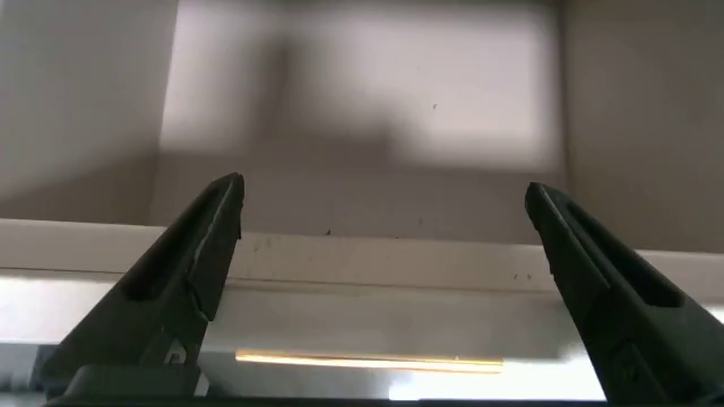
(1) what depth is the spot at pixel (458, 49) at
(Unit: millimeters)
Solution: 344 mm.
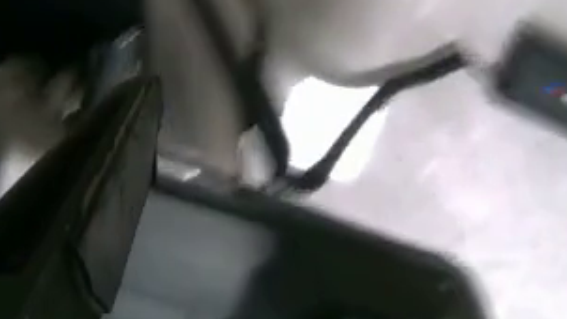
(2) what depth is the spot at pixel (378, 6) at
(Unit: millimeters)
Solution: 770 mm.
